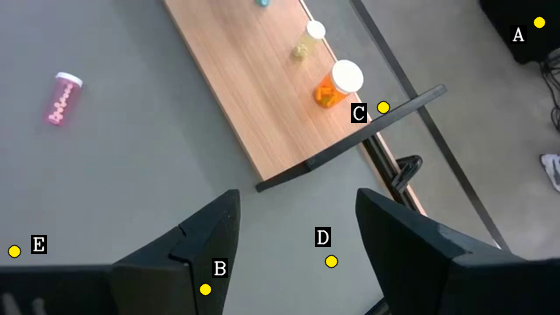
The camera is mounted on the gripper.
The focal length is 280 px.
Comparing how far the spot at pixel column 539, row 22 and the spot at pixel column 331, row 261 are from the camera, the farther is the spot at pixel column 539, row 22.
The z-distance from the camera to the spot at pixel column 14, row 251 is 0.31 m.
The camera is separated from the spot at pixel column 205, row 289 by 0.07 m.
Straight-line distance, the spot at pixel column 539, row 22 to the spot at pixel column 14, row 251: 2.57 m.
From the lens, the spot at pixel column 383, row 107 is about 1.54 m away.
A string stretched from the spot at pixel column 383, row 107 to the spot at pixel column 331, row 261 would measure 1.30 m.
